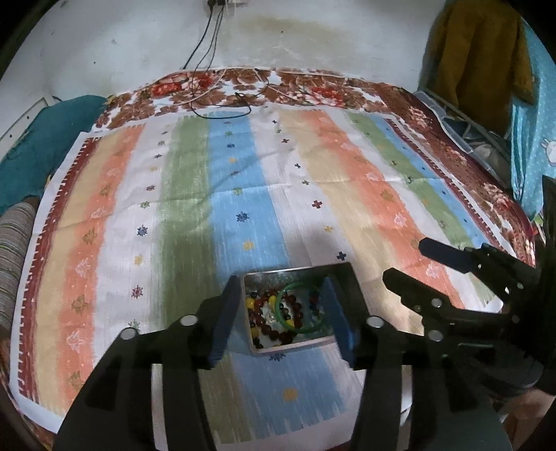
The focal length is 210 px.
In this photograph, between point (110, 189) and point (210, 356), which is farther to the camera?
point (110, 189)

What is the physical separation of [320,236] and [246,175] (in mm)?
201

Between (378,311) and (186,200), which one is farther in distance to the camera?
(186,200)

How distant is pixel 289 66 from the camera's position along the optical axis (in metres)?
0.789

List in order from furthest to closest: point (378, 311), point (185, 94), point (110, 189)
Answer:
point (185, 94), point (110, 189), point (378, 311)

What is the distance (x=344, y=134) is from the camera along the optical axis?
0.614 metres

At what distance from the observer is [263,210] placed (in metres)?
0.384

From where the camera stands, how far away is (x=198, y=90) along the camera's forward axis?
0.679 meters

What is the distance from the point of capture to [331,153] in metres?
0.523

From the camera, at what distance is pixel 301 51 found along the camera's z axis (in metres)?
0.735

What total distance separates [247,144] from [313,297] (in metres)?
0.401

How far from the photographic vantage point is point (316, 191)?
0.427 m

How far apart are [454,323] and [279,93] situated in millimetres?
876

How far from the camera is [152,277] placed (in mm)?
277

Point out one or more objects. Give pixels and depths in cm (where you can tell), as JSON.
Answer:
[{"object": "floral blanket", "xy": [313, 90], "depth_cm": 76.2}, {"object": "green bangle", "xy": [309, 329]}, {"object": "square metal jewelry box", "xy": [344, 272], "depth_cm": 26.5}, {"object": "striped cloth", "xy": [243, 180], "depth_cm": 42.1}]

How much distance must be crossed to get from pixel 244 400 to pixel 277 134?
1.927 ft

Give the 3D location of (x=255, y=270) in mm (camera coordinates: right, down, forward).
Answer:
(-39, 62, 315)

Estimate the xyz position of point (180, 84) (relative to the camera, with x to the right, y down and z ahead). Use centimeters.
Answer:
(-43.2, -61.3, 67.9)
